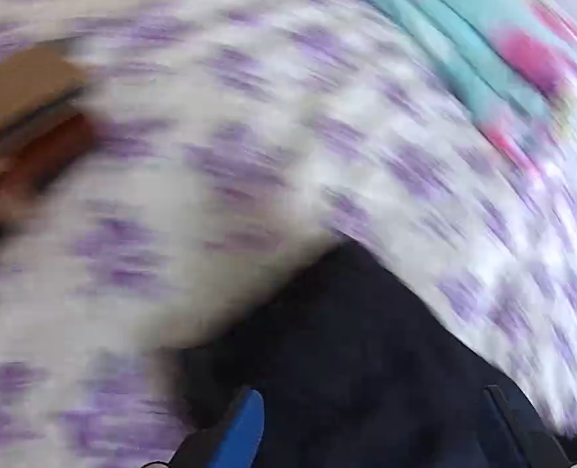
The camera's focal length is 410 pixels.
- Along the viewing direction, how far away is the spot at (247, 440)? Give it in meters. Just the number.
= 0.094
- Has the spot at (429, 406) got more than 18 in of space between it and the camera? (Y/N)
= N.
